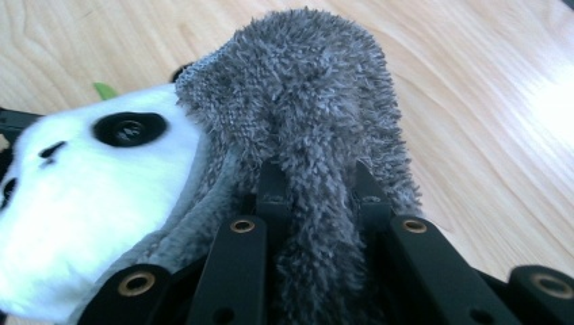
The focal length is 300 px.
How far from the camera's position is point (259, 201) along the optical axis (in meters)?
0.08

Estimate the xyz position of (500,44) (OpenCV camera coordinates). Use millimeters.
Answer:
(160, -88, 218)

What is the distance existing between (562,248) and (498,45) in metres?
0.15

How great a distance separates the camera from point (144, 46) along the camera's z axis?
9.01 inches

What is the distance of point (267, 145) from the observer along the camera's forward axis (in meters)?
0.10

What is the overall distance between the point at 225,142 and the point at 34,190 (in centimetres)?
6.6

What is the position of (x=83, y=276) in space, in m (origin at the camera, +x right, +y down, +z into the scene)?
(-0.067, 0.038, 0.096)

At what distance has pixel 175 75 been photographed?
22.1 centimetres

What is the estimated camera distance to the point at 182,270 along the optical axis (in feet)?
0.22

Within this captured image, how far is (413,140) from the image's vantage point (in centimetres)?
20.3

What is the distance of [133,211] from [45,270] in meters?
0.03

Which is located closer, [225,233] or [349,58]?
[225,233]

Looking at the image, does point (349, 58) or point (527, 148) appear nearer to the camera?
point (349, 58)

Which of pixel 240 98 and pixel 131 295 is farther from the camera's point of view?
pixel 240 98

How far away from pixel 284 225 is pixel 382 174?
0.190 feet

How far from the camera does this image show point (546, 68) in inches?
8.34

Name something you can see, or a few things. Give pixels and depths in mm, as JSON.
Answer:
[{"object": "fuzzy grey cloth", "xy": [305, 102], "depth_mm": 101}]

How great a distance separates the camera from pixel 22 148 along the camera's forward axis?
0.354 ft
